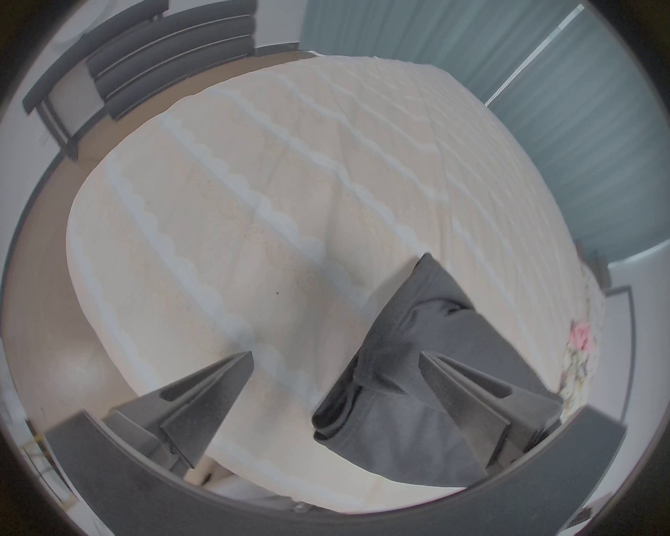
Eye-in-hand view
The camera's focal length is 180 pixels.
| depth to pixel (275, 262) (metres) | 0.129 |
| pixel (257, 222) z-depth (metres) | 0.132 |
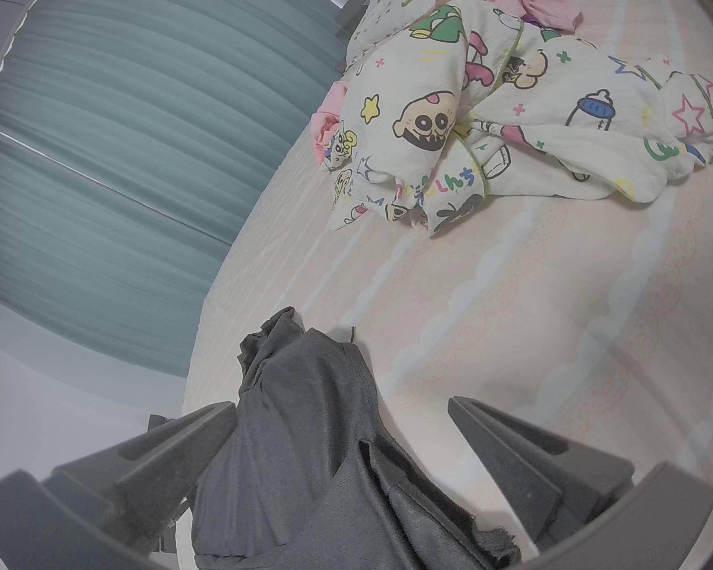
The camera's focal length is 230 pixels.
| depth to pixel (200, 304) (metres) | 1.659 |
| pixel (135, 213) z-depth (metres) | 1.093 |
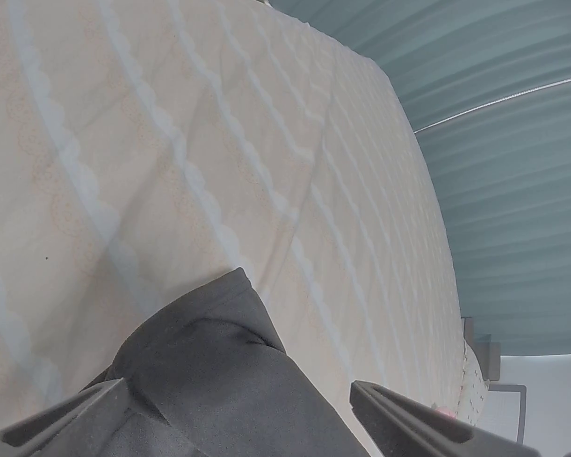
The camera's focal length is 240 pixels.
| depth to pixel (93, 185) (metres) | 0.123 |
| pixel (80, 200) z-depth (metres) | 0.115 |
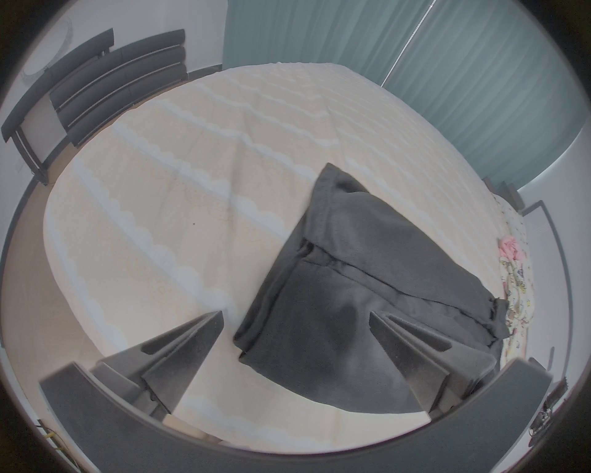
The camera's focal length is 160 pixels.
| depth to pixel (323, 150) (metres) | 0.203 |
| pixel (194, 308) z-depth (metres) | 0.096 |
